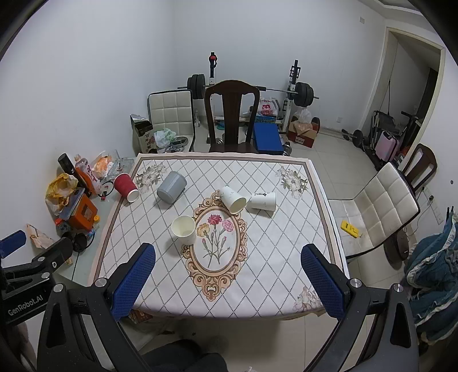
Input: Pushed sideways the long way to the frame's border, which border does the ribbed red cup at pixel x=124, y=185 hit, right or left?
Output: right
Input: Does moving the ribbed red cup at pixel x=124, y=185 to the image centre require increasing its x-coordinate?
Output: yes
